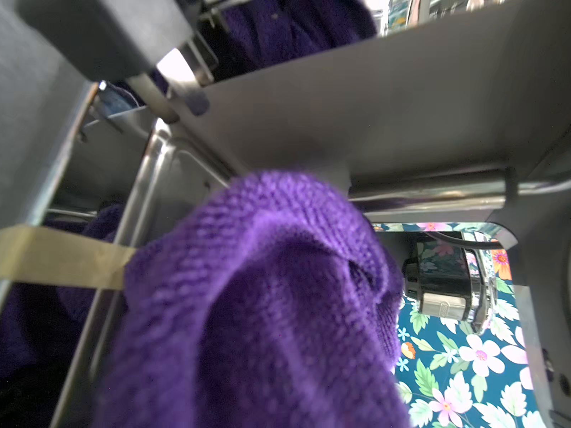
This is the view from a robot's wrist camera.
the point at (499,355) camera range	58.5 centimeters.
Euclidean distance the point at (444,371) to the point at (8,148)	83.6 centimeters.
depth at the point at (141,60)	5.9 centimeters.
less depth (the point at (52,36) vs the point at (444,371))	The point at (52,36).
camera depth of the point at (8,148)	7.0 centimeters.
viewer distance to the point at (41,101)	7.6 centimeters.
lens-to-point at (209,96) distance	8.3 centimeters.
